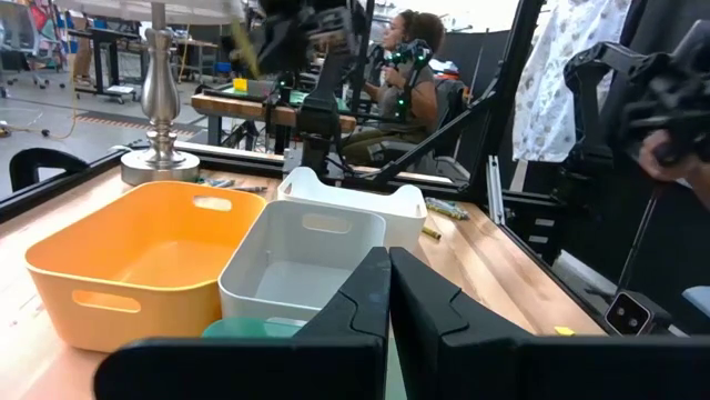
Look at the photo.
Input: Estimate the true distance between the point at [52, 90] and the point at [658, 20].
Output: approx 6550 mm
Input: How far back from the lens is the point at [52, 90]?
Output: It's about 4883 mm away.
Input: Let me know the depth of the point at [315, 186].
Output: 576 mm, roughly.
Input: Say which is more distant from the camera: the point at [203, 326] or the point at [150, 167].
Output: My answer is the point at [150, 167].
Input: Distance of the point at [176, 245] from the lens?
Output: Depth: 442 mm.
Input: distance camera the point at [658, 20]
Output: About 1922 mm from the camera.
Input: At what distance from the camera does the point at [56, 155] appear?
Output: Approximately 552 mm.
